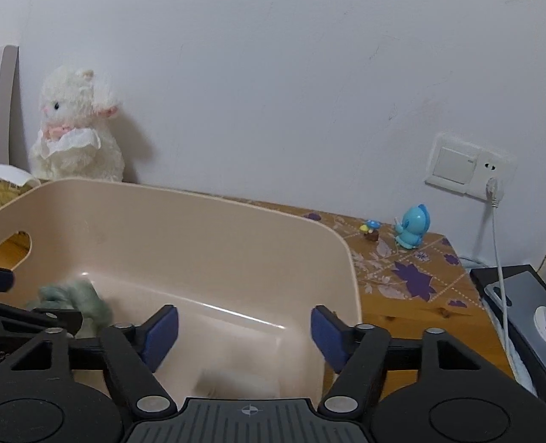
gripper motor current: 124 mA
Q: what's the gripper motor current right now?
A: the gripper motor current is 124 mA.
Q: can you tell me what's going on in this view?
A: a big open pale bin sits on a wooden table with a patterned strip, and there's some greyish-green cloth or similar soft item inside it. behind it are a white plush toy and a couple of tiny figurines near a plain wall with a switch and a plugged-in cable. black gripper parts show along the bottom edge.
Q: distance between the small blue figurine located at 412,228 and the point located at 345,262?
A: 29.0 cm
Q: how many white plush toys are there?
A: there's one white plush toy.
